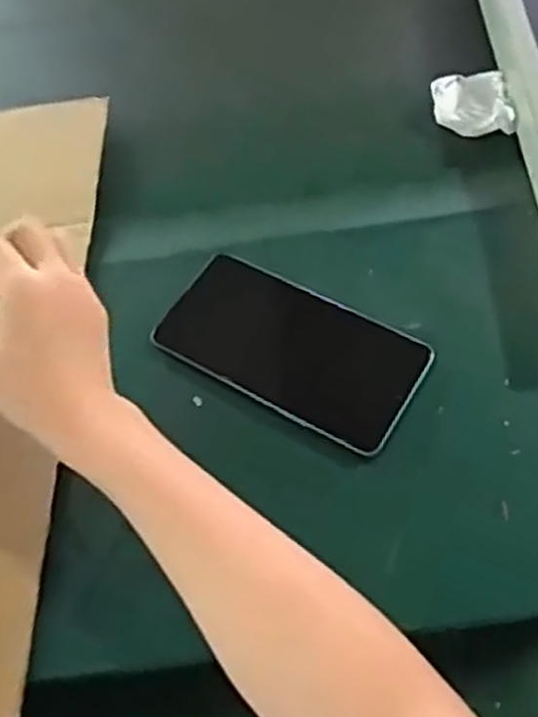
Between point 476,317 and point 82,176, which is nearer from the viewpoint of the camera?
point 476,317

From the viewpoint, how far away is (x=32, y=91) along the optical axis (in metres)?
0.762

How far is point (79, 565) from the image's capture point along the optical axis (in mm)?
451

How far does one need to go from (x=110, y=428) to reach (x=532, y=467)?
9.00 inches

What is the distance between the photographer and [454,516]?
0.414 meters

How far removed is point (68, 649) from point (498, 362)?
27.1 centimetres

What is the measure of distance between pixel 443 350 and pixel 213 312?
144mm

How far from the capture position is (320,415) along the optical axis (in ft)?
1.499

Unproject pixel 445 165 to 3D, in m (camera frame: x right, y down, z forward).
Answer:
(0.126, -0.138, 0.534)

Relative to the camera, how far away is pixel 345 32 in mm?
820

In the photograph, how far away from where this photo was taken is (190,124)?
790mm

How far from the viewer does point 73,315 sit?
1.480 ft

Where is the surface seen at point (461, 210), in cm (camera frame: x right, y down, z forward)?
(13.2, -10.1, 51.3)

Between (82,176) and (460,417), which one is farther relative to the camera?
(82,176)

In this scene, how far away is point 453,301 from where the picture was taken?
47.9 cm

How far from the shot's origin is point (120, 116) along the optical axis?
0.778 meters

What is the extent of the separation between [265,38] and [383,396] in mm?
524

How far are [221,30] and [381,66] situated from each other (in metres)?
0.293

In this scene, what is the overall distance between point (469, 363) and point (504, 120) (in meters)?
0.196

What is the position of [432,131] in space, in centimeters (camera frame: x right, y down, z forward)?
(12.1, -16.8, 55.0)
